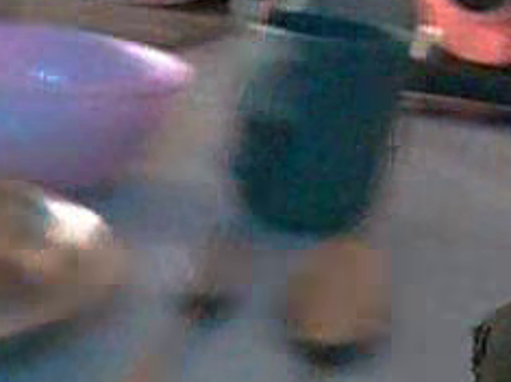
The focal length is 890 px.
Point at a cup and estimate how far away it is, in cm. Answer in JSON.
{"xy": [318, 148], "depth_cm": 37.4}
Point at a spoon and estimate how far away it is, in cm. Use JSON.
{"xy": [338, 289], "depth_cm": 33.5}
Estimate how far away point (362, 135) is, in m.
0.37
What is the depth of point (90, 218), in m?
0.32
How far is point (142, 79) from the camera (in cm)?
45.5
